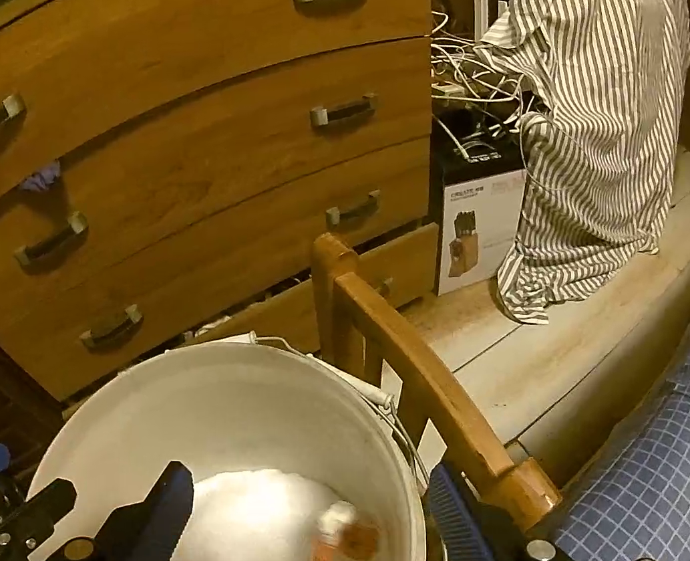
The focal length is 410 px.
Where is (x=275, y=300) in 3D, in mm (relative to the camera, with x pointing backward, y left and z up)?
(-662, 112, -32)

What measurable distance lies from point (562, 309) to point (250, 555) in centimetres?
84.8

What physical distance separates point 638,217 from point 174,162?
1.143 m

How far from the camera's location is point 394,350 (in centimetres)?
25.2

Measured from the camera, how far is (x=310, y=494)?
319 millimetres

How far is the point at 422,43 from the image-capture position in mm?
521

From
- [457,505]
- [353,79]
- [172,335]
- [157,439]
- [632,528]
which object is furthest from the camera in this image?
[172,335]

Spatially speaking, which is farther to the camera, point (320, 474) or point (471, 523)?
point (320, 474)

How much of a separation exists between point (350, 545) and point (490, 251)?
28.09 inches

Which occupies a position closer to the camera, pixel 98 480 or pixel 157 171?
pixel 98 480

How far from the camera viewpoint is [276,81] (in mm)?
457

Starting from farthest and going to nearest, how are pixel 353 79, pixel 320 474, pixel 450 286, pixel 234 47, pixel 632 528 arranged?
pixel 450 286
pixel 353 79
pixel 234 47
pixel 320 474
pixel 632 528

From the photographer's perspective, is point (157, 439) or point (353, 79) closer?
point (157, 439)

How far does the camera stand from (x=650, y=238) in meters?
0.985

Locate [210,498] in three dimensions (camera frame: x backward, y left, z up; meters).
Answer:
(-0.309, 0.116, -0.187)

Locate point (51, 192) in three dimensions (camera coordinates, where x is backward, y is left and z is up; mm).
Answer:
(-371, 321, 116)

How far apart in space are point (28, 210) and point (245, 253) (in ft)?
1.026

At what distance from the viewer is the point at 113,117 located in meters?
0.370

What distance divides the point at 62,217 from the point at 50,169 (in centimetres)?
7.1

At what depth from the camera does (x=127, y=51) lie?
1.102ft

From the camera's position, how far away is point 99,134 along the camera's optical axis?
0.371 m

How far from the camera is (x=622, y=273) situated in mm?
935

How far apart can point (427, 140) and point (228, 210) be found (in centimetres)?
34.0
